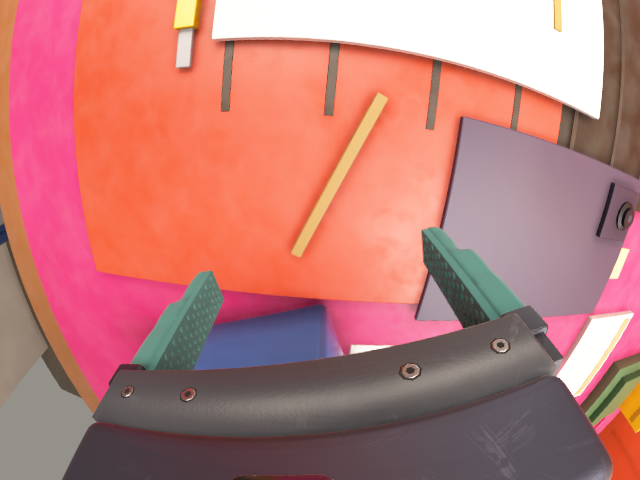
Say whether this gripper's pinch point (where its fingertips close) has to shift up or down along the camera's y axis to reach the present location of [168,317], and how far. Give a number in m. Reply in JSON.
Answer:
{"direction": "down", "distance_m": 0.020}

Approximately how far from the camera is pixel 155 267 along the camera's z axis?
324 mm

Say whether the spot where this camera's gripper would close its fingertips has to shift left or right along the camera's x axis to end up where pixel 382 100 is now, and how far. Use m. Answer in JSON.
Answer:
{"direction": "right", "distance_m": 0.057}

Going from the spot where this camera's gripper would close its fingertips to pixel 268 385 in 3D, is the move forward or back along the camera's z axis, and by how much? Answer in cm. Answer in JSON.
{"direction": "back", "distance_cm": 9.3}

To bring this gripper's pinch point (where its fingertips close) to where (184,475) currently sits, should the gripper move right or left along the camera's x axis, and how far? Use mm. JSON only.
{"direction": "left", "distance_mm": 23}

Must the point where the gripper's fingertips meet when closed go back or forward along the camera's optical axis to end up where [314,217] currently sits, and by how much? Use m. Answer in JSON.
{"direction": "forward", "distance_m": 0.135}

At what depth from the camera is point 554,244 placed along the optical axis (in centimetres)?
29.8

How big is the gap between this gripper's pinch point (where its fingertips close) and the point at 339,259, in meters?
0.166

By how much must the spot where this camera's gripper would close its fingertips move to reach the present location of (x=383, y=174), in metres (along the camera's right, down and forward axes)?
(0.063, -0.077, 0.126)

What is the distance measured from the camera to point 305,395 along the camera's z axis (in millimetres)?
55

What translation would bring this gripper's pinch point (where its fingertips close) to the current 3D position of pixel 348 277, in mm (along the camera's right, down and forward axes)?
(33, 27, 173)

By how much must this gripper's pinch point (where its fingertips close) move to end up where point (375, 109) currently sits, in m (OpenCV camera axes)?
(0.051, -0.130, 0.092)

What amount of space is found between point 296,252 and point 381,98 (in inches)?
6.73

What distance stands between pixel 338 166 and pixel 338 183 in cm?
1.6

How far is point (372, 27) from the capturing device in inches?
8.28

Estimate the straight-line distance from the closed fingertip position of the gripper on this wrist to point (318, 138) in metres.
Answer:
0.157

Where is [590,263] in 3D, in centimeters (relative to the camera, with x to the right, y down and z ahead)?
(40.1, 3.5, 31.0)

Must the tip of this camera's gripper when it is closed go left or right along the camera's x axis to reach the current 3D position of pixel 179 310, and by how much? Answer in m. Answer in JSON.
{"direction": "left", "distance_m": 0.060}

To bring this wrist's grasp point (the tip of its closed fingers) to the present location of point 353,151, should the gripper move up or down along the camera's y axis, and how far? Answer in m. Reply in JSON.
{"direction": "up", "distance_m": 0.094}
